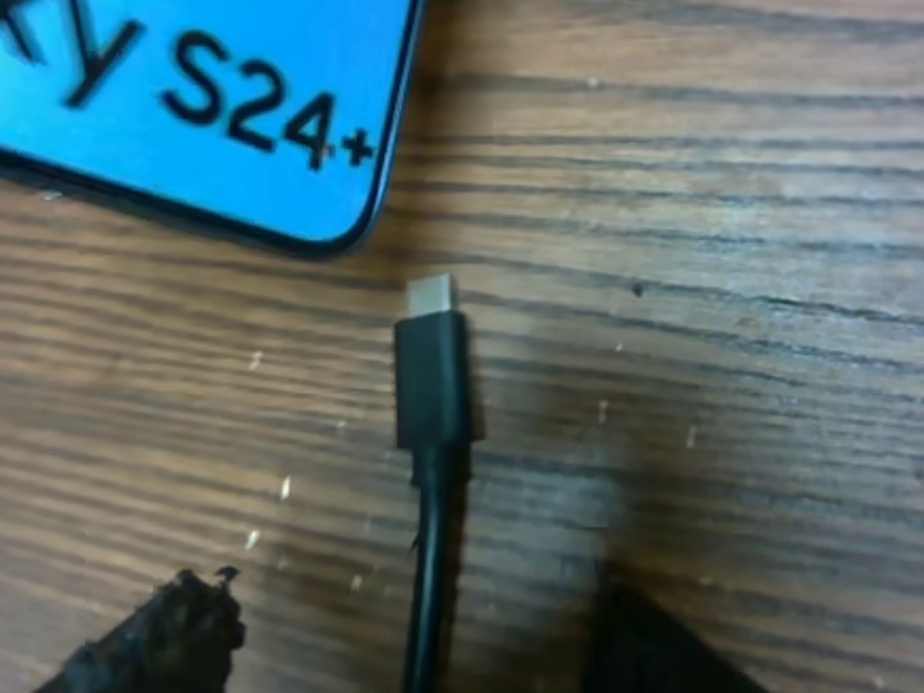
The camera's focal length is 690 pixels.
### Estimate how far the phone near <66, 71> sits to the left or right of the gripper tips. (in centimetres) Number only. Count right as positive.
-3.1

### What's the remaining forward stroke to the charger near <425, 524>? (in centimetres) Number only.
1.5

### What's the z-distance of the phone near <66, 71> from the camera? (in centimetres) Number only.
6.0

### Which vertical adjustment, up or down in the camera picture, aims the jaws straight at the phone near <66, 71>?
up

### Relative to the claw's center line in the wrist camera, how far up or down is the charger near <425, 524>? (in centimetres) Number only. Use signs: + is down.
-0.4

